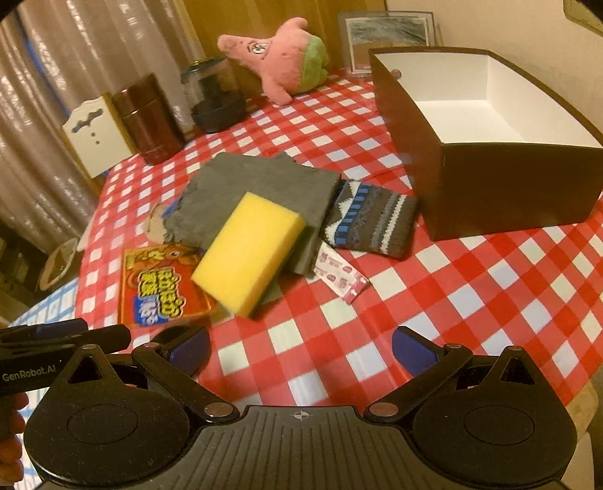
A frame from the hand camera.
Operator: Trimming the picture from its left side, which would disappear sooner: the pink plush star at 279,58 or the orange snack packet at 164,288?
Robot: The orange snack packet
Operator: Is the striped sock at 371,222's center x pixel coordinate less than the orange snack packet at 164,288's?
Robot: No
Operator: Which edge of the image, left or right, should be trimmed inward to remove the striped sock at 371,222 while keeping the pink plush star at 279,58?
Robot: Right
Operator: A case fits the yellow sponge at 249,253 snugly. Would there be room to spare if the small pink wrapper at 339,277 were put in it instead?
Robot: Yes
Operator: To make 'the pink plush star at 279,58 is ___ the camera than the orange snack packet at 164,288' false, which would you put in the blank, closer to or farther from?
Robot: Closer to
